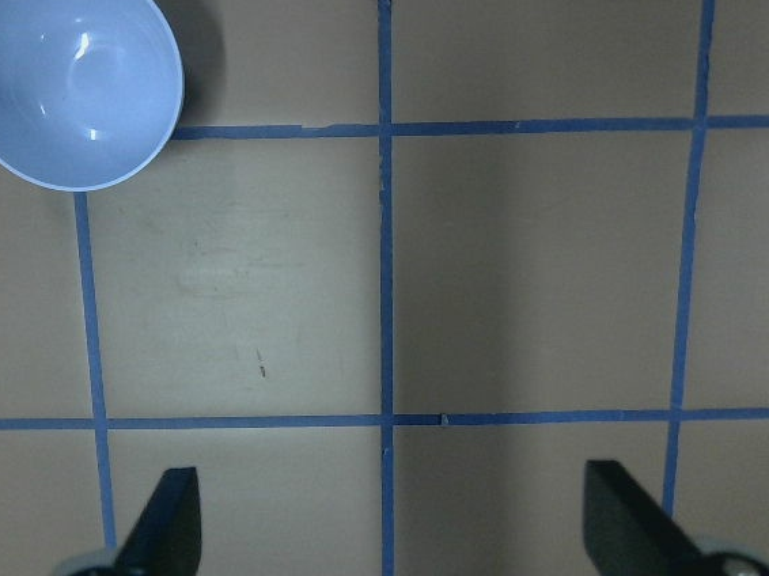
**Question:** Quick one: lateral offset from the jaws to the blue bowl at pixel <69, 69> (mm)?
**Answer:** left: 213 millimetres

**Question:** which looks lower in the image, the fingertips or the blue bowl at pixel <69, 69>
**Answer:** the fingertips

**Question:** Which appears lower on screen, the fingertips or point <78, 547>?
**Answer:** point <78, 547>

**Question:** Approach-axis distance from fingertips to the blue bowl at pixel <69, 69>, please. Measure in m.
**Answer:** roughly 0.323 metres

